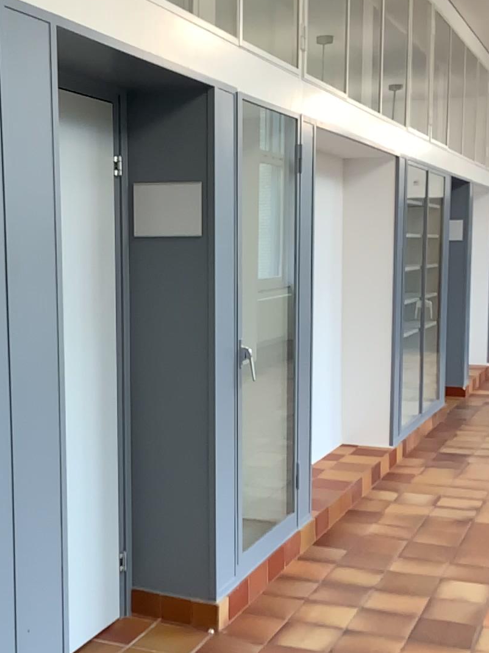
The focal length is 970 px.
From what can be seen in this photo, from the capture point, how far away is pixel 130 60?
11.3ft

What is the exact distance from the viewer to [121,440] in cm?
394

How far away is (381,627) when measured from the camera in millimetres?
3925

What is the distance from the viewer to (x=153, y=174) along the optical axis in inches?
152

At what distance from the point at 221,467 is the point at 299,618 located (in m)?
0.73

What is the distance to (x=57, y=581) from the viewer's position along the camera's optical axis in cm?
267

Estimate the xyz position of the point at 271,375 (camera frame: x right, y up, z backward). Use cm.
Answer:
(14, -25, -486)

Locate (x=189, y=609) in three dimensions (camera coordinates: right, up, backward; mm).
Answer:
(-227, -1169, -3987)

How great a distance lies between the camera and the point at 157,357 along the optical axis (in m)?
3.93

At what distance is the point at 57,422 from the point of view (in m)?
2.66

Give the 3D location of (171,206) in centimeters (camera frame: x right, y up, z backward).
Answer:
(-29, 48, -387)

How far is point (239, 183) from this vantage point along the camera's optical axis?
14.3 ft

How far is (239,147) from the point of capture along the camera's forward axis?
4.41m

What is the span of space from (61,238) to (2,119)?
112cm
